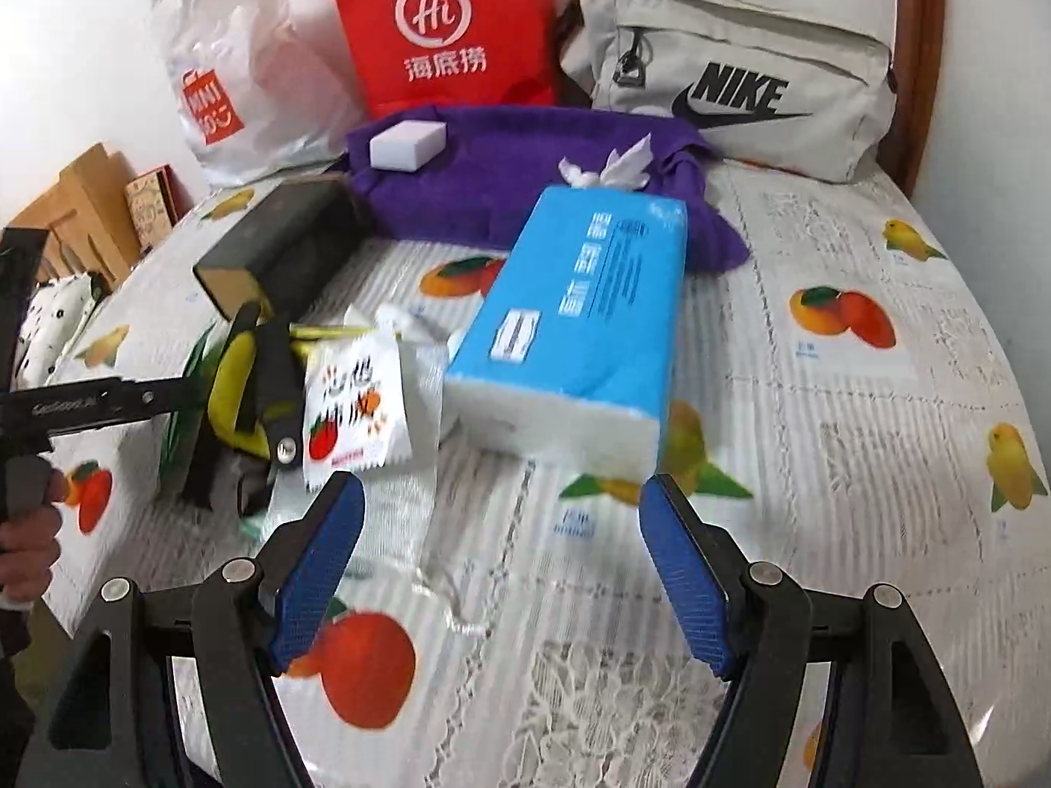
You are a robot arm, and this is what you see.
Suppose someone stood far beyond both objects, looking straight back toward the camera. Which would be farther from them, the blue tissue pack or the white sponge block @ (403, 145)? the blue tissue pack
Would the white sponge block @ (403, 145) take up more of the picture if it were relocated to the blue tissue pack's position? yes
